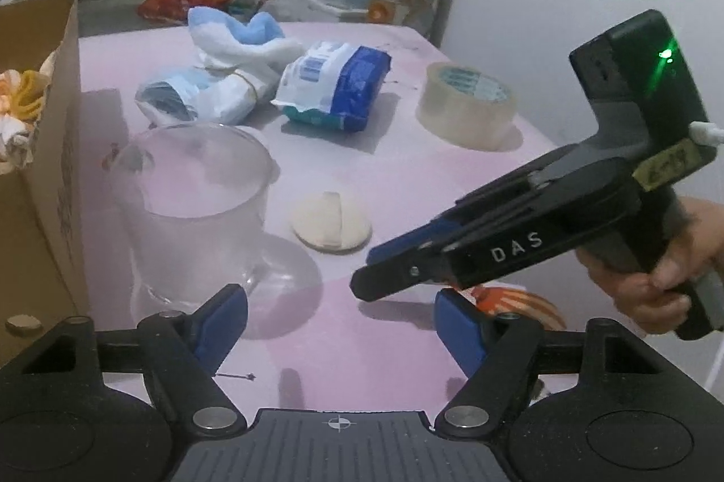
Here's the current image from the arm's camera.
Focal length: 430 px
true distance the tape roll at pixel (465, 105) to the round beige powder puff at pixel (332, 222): 7.0 inches
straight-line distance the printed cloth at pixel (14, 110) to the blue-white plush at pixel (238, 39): 8.1 inches
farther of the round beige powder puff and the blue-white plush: The blue-white plush
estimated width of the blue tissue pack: 3.1 inches
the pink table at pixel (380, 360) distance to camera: 8.2 inches
